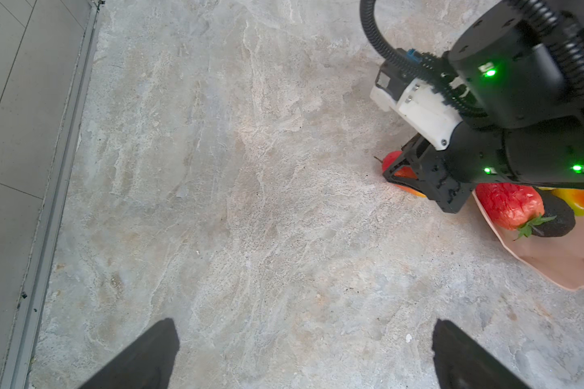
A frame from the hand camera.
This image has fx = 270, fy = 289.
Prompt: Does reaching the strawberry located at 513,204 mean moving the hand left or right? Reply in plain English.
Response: For alignment with the strawberry located at 513,204, the direction of travel is right.

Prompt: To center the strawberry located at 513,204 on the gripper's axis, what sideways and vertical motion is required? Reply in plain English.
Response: Aligning the claw with the strawberry located at 513,204 in gripper coordinates takes 25.1 centimeters to the right and 9.4 centimeters down.

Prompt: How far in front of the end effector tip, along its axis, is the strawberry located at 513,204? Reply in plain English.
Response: Projected onto the approach axis, the distance from the fingertips to the strawberry located at 513,204 comes to 21.4 centimeters.

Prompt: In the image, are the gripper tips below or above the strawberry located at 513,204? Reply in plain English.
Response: The gripper tips appear below the strawberry located at 513,204 in the image.

